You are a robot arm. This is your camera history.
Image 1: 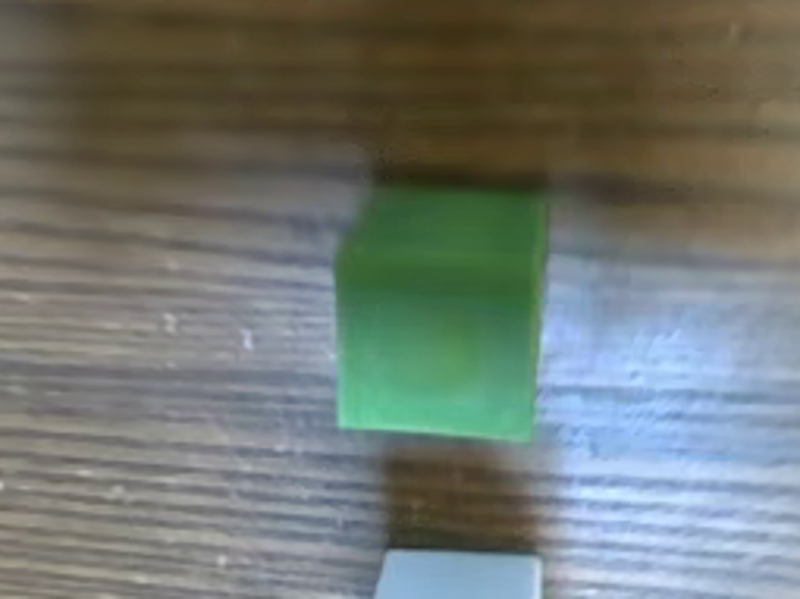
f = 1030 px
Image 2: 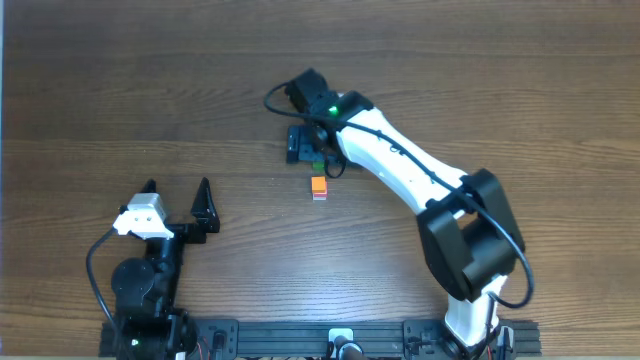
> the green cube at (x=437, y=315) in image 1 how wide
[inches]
1.0
